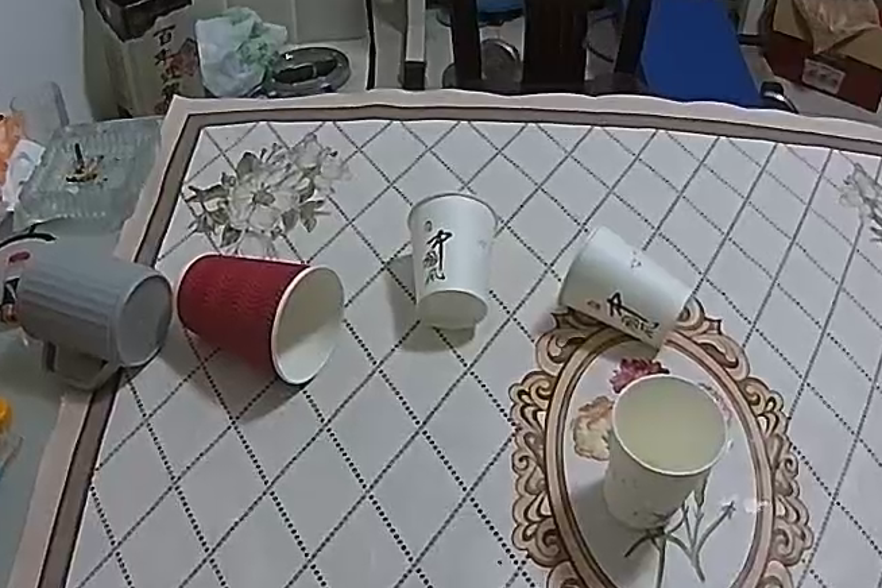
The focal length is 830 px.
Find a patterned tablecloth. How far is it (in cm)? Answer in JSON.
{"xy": [337, 573], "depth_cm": 52.4}
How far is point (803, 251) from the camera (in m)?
0.66
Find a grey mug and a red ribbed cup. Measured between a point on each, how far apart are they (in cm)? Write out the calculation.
Grey mug: at (95, 306), depth ≈ 58.3 cm
Red ribbed cup: at (260, 312), depth ≈ 56.2 cm
Gap in the image plane ≈ 12.5 cm
Depth gap = 58.3 − 56.2 = 2.1 cm
Distance = √(gap in the image plane² + depth gap²) = √(12.5² + 2.1²) = 12.7 cm
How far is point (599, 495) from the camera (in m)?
0.54
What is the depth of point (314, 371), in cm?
62.0
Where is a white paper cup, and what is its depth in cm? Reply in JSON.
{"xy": [661, 447], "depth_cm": 46.2}
